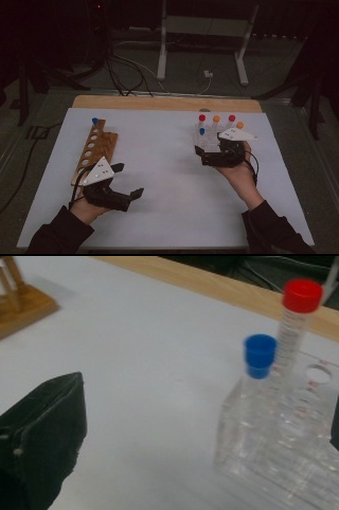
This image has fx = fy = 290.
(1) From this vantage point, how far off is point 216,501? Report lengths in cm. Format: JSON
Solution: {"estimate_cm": 20.6}
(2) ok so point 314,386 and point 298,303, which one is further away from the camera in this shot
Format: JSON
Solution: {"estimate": "point 314,386"}
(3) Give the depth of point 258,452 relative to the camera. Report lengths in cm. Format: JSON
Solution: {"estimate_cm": 19.8}
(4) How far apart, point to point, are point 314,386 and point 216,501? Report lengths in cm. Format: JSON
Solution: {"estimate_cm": 10.4}
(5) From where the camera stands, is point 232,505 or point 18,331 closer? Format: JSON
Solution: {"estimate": "point 232,505"}
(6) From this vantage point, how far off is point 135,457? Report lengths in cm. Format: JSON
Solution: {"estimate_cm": 23.2}
